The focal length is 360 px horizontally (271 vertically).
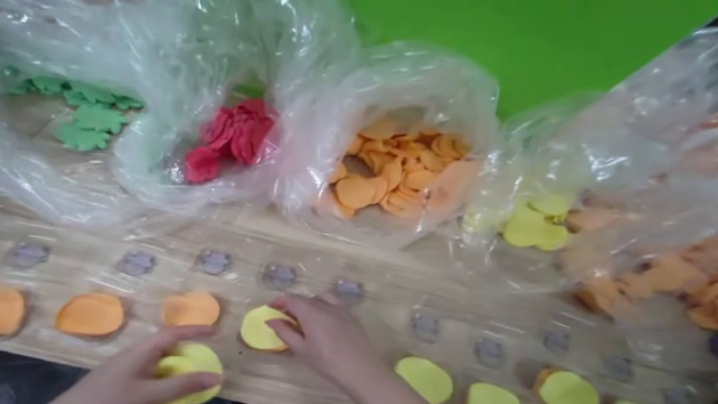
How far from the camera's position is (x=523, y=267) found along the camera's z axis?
23.48 inches

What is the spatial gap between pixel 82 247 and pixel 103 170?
6.09 inches

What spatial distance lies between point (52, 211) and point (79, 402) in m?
0.270

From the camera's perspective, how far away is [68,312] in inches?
10.96

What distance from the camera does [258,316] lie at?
33.8cm

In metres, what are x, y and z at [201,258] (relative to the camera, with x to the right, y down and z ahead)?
(-0.185, 0.087, 0.388)

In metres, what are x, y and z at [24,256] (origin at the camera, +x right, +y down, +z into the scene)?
(-0.356, 0.070, 0.308)

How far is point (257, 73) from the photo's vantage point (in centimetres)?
45.8

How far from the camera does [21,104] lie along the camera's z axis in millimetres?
449

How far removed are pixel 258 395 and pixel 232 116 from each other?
454mm

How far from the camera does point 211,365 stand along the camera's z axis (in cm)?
25.5

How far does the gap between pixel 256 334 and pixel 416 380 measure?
18.5cm

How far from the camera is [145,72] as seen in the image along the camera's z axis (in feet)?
1.320

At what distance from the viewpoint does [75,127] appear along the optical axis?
1.466 feet

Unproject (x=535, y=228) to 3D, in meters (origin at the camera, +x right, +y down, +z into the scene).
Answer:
(0.258, 0.063, 0.630)

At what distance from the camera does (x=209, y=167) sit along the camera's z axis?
0.470 m

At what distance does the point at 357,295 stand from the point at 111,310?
0.279 metres
